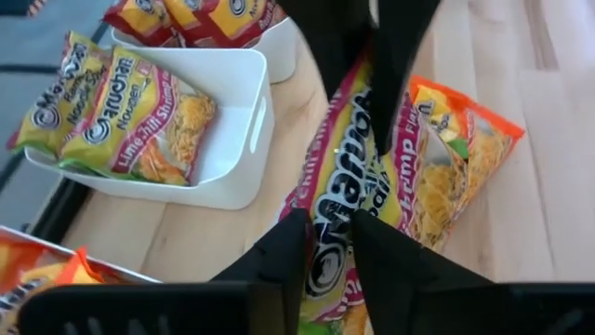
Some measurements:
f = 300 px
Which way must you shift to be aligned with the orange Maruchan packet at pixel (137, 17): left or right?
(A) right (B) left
B
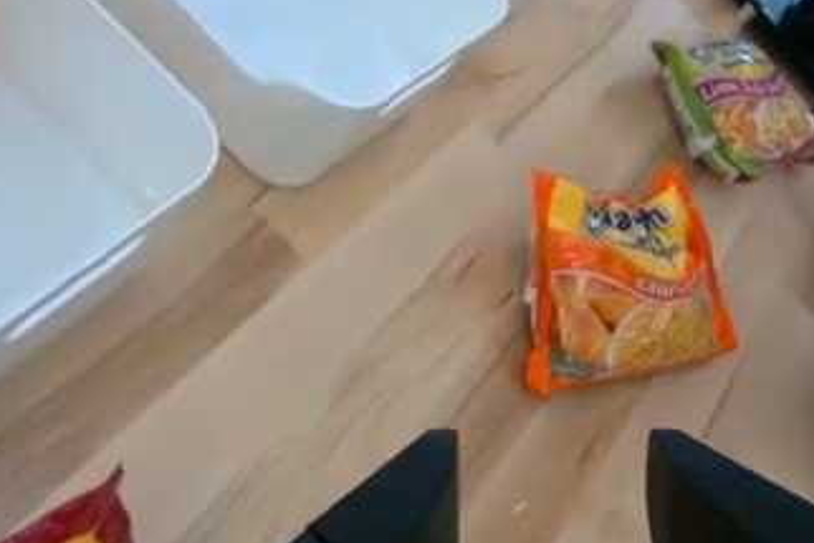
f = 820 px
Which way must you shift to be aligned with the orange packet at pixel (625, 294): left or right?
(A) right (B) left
A
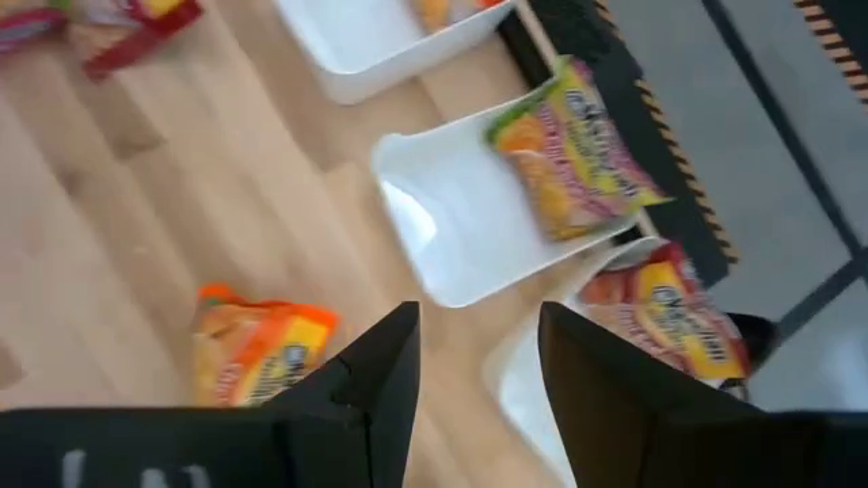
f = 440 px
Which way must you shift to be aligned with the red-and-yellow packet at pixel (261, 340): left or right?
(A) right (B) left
B
